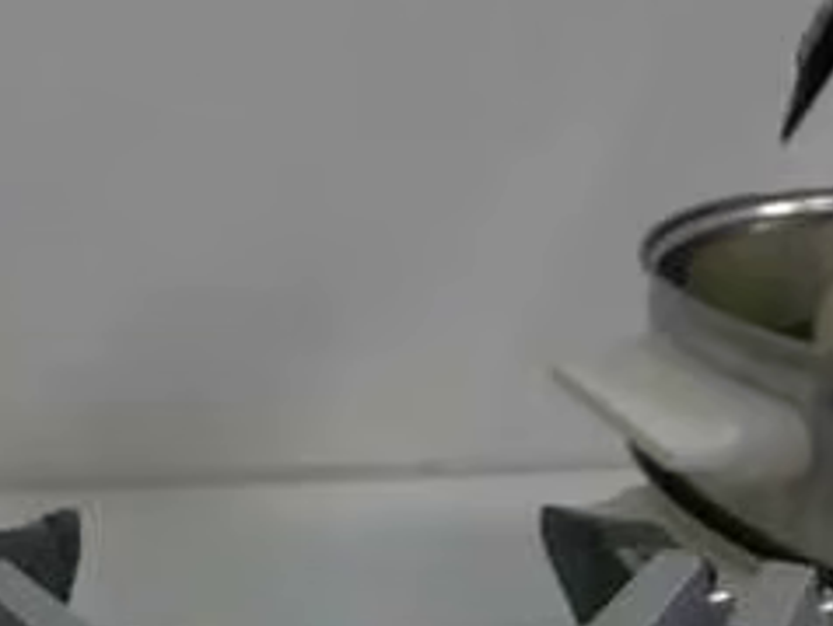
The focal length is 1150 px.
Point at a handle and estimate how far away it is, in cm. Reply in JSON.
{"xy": [708, 424], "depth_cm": 34.3}
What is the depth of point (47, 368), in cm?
75.0
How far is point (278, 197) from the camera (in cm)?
71.6
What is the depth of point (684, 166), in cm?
70.6
